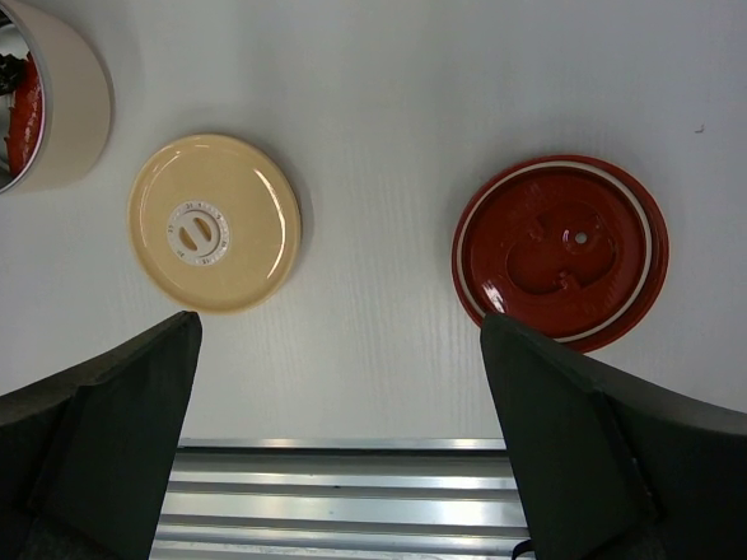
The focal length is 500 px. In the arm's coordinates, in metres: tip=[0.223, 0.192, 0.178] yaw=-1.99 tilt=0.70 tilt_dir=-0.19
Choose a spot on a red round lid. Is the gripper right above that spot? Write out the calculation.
Red round lid: pixel (561, 238)
Spot straight below the gripper: (394, 241)
Offset right in the image ≈ 0.097 m
Offset up in the image ≈ 0.005 m
Image right, in the arm's axes = (cos(yaw), sin(yaw)) = (cos(-1.99), sin(-1.99)) = (-0.407, -0.913)
Image up, in the arm's axes = (-sin(yaw), cos(yaw)) = (0.913, -0.407)
Move = offset right × image right + offset up × image up = 0.097 × (-0.407, -0.913) + 0.005 × (0.913, -0.407) = (-0.035, -0.091) m
Target = tip + move = (0.223, 0.192) + (-0.035, -0.091) = (0.188, 0.101) m
Distance to move = √((-0.035)² + (-0.091)²) = 0.097 m
Lined up (within 0.02 m)? 0.097 ≥ 0.02, so no
